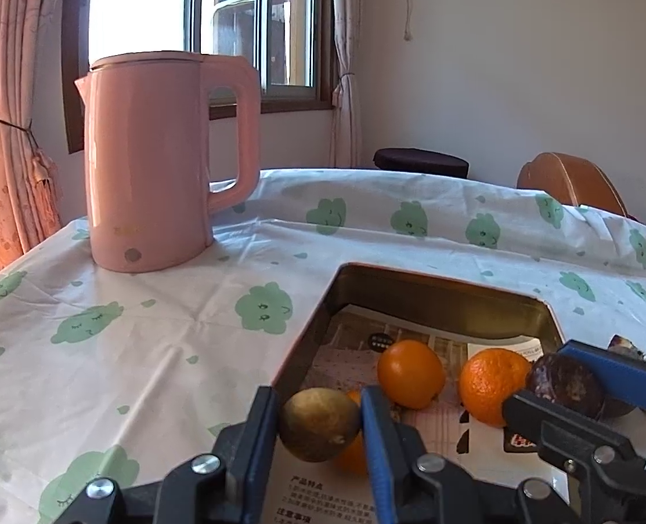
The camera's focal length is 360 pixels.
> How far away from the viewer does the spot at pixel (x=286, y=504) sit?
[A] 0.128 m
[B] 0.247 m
A
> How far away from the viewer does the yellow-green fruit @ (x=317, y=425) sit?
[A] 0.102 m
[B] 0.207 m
A
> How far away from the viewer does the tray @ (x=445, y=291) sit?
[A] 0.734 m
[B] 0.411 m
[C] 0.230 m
C
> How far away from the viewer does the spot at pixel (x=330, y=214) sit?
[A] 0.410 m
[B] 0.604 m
A
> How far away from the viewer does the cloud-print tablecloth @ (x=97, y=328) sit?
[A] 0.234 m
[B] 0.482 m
A
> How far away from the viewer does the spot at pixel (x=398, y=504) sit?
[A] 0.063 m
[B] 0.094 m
A
